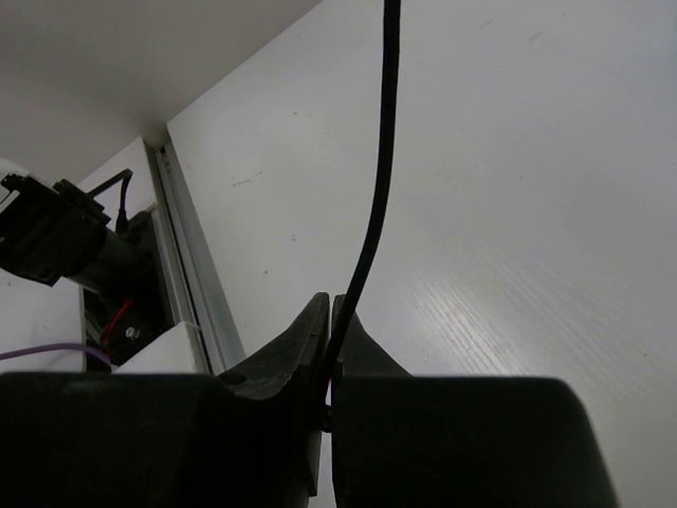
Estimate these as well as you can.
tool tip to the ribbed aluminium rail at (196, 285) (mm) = 306
